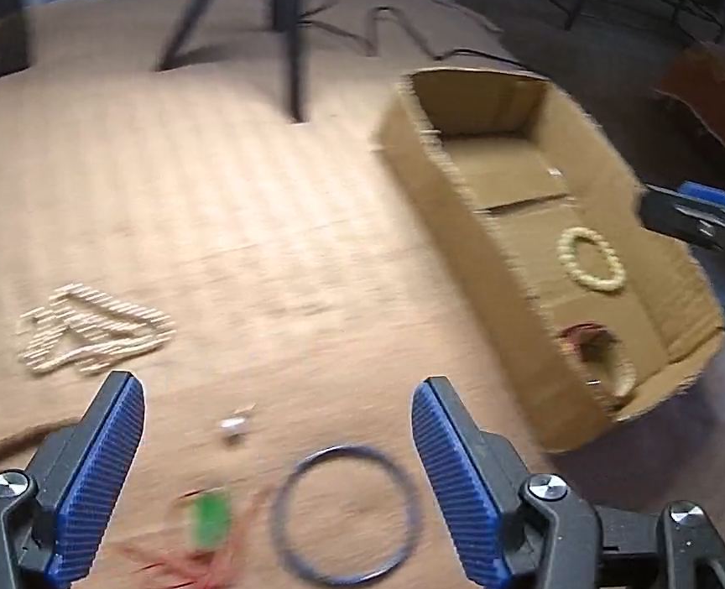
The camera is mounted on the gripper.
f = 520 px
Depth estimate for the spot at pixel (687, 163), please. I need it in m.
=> 1.324 m
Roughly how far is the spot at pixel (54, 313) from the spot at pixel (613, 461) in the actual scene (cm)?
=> 34.3 cm
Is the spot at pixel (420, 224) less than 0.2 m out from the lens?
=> no
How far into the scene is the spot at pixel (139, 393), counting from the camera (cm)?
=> 10.9 cm
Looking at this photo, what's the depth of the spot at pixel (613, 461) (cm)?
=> 29.4 cm
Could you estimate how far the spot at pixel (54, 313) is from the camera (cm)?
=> 23.5 cm
